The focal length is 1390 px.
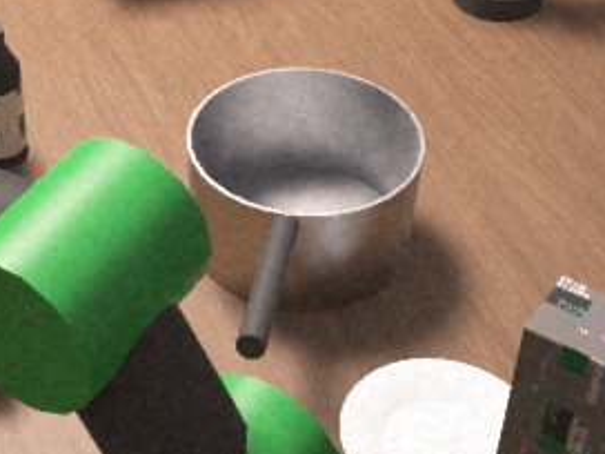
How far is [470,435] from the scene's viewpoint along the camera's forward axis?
1116mm

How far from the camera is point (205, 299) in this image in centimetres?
121.1

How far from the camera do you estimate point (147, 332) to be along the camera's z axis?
73.6 centimetres

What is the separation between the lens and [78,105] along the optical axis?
1.402 m

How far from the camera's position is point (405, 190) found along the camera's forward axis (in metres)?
1.165

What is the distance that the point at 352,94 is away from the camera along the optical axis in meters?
1.275

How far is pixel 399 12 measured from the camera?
1547 millimetres

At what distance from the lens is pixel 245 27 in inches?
59.65

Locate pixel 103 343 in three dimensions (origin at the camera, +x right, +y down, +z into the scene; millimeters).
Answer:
(-100, 60, 700)

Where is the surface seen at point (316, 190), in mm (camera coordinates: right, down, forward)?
(13, -34, 1318)

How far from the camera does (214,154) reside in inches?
50.45
